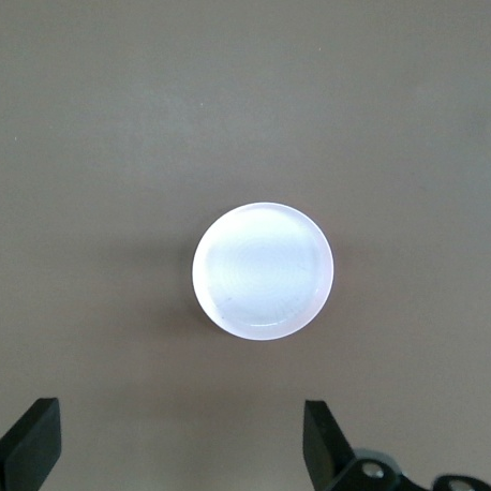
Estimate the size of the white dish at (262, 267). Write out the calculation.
Actual size ≈ 18.5 cm
Opposite edges: (192, 271), (332, 271)
Size in the image = 332 - 192 = 140 px
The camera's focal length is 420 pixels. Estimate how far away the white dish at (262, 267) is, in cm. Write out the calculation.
Depth = focal length * actual size / size in the image = 420 * 18.5 / 140 = 55.5 cm
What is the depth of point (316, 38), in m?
0.510
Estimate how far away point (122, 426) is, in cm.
60.5
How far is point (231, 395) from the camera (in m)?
0.598
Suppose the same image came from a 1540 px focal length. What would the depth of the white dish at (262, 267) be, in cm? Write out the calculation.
Depth = focal length * actual size / size in the image = 1540 * 18.5 / 140 = 203.5 cm
